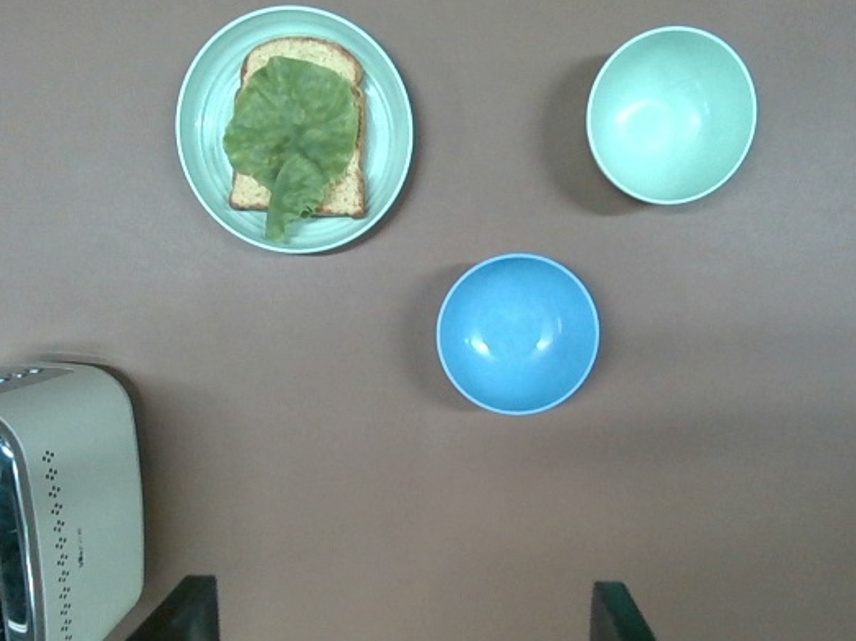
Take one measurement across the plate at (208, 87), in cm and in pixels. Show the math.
Physical span ≈ 19.9 cm
Opposite edges: (175, 129), (413, 129)
Apparent span = 413 − 175 = 238 px
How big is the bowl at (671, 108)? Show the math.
Physical span ≈ 13.5 cm
Opposite edges: (671, 26), (671, 203)
Apparent span = 203 − 26 = 177 px
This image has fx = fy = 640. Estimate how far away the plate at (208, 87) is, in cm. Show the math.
Distance from the camera = focal length × physical span / apparent span = 640 × 19.9 / 238 = 53.5 cm
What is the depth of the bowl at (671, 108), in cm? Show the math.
Distance from the camera = focal length × physical span / apparent span = 640 × 13.5 / 177 = 48.8 cm
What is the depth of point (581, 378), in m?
0.532
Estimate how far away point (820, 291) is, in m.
0.577
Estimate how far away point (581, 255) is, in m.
0.574
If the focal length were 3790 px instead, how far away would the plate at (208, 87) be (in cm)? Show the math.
Distance from the camera = focal length × physical span / apparent span = 3790 × 19.9 / 238 = 316.9 cm
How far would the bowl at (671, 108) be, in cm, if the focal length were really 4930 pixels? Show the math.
Distance from the camera = focal length × physical span / apparent span = 4930 × 13.5 / 177 = 376.0 cm
